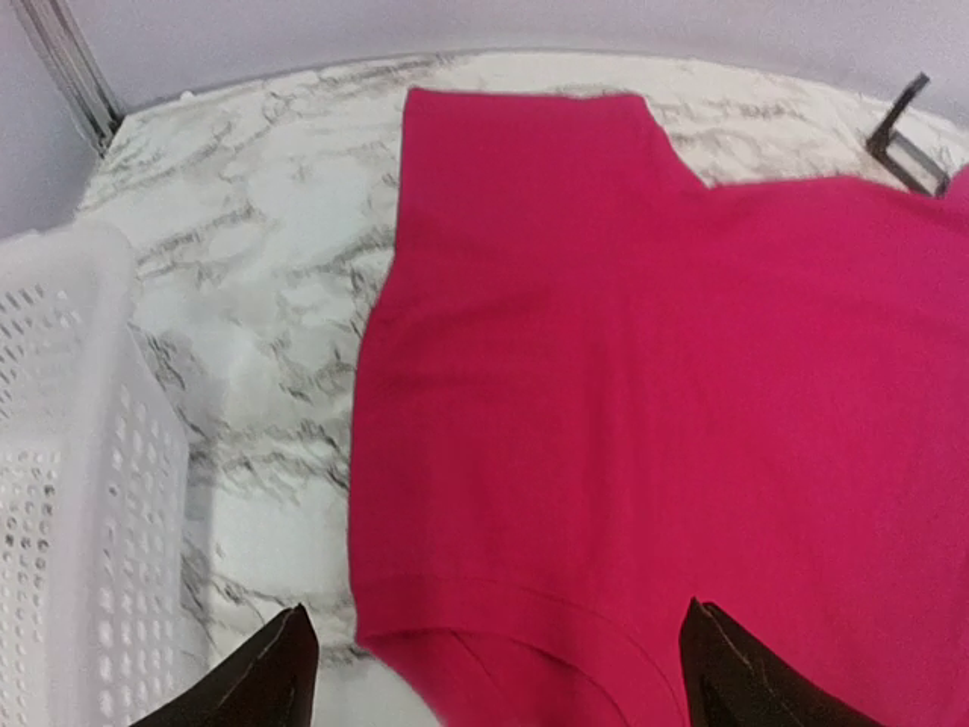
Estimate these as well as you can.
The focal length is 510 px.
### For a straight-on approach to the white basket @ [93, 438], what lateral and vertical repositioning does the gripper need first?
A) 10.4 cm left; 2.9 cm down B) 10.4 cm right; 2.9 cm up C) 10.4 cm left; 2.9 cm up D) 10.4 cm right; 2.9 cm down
C)

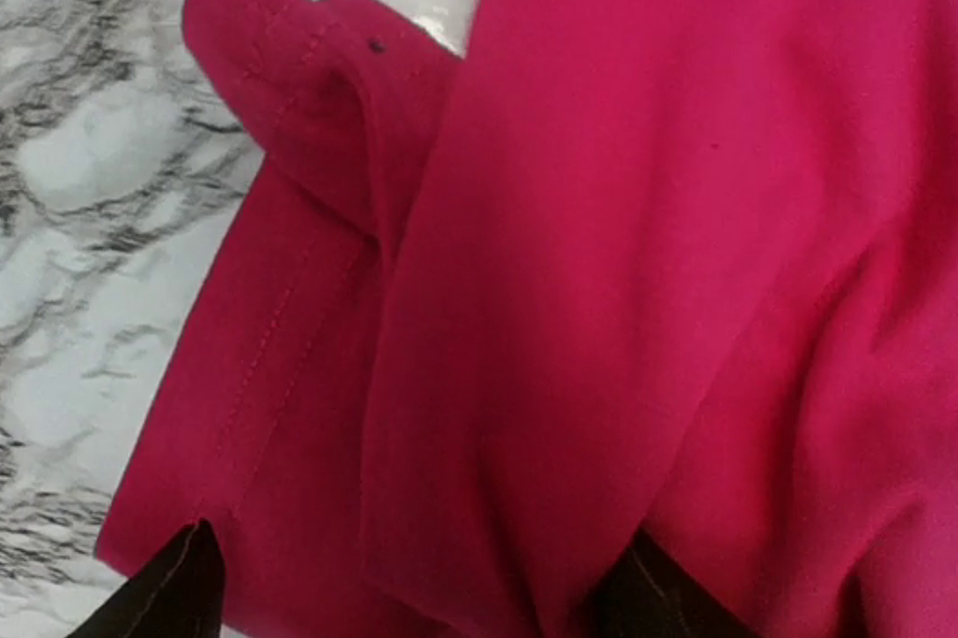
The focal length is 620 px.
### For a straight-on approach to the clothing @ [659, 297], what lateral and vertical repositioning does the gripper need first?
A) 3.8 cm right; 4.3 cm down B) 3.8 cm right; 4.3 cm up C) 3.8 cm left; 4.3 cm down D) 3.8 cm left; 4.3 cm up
B)

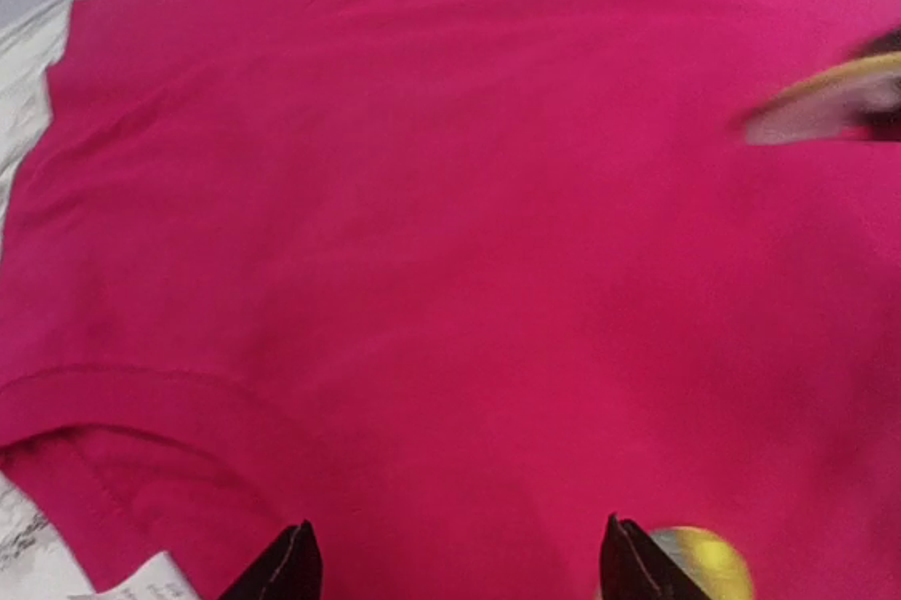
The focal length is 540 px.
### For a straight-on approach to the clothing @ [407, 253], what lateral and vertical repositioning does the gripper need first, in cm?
1.7 cm left; 1.9 cm up.

